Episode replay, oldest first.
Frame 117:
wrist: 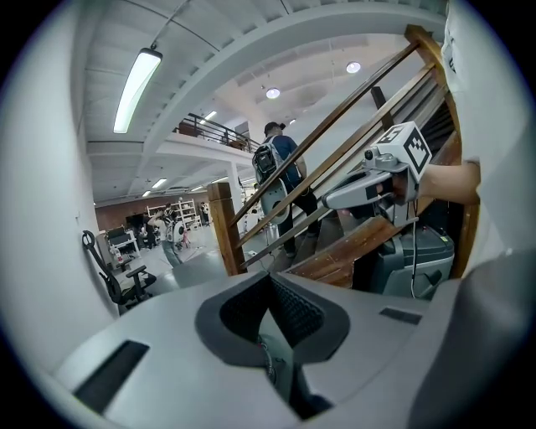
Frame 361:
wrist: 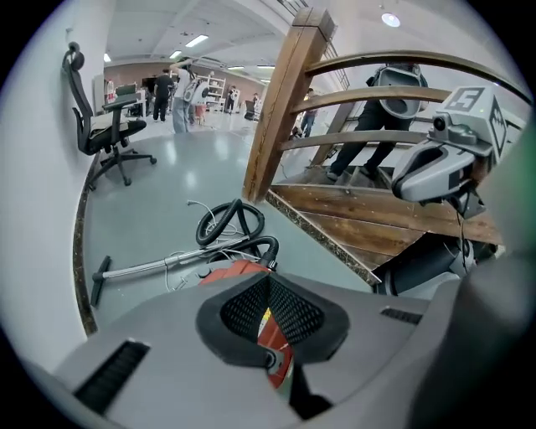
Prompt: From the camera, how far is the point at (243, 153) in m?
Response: 1.7 meters

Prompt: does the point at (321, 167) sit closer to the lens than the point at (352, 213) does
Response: no

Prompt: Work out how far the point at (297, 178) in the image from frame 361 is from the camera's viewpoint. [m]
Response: 1.1 meters

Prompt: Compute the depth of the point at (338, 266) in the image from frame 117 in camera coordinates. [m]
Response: 0.8 meters

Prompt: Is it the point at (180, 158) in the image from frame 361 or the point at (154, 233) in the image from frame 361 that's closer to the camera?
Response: the point at (154, 233) in the image from frame 361

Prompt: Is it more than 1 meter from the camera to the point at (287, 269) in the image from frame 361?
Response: no

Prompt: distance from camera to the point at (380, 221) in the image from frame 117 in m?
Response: 0.7 meters

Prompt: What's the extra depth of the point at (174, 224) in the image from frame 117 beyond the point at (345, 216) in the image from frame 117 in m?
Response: 1.1 meters

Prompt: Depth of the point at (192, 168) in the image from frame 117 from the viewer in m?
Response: 3.8 meters

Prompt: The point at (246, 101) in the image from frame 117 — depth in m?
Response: 4.5 meters

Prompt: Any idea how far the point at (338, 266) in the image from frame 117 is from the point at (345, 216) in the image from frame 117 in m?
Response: 0.6 meters

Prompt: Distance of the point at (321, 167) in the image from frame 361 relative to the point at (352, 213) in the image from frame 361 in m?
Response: 1.3 meters

